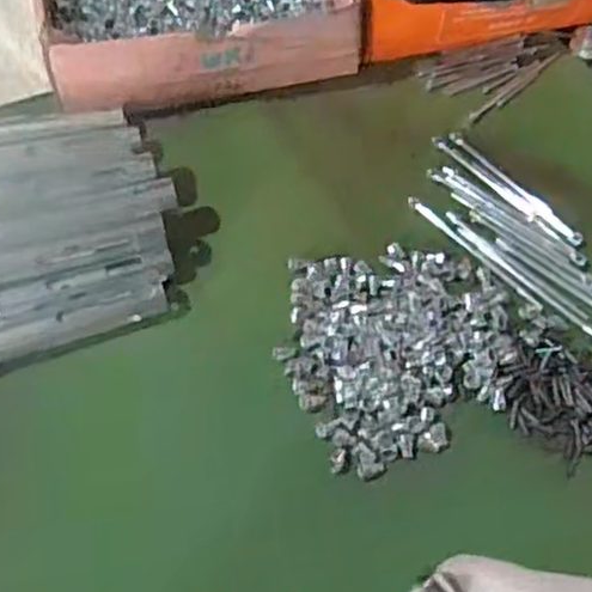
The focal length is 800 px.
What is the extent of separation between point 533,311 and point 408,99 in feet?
0.52

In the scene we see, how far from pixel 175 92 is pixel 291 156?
7.5 cm

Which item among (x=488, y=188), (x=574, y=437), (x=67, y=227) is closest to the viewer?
(x=574, y=437)

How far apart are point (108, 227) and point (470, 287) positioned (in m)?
0.18

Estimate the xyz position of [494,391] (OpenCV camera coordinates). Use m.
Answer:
(0.090, 0.043, 0.361)

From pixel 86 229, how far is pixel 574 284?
0.791 ft

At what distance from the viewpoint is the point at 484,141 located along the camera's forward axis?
449mm

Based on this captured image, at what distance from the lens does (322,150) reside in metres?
0.45

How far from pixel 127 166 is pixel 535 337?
21.7 cm

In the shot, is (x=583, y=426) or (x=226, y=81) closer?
(x=583, y=426)

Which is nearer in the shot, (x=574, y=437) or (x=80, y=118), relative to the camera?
(x=574, y=437)

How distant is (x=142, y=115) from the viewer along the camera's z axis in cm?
46.3

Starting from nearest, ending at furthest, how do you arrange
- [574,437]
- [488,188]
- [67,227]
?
1. [574,437]
2. [67,227]
3. [488,188]

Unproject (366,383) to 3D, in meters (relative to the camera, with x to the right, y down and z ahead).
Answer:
(0.032, 0.039, 0.362)

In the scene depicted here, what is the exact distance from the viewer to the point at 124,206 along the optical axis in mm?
395

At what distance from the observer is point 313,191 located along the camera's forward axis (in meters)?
0.43

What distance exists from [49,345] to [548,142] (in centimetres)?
28.8

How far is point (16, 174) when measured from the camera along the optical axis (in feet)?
1.29

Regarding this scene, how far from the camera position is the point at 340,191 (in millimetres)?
432

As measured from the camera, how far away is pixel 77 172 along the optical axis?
40.0 cm

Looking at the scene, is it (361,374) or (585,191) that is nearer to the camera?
(361,374)

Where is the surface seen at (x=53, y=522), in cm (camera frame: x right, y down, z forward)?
(-10.7, 9.9, 37.5)

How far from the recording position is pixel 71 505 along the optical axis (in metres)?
0.38
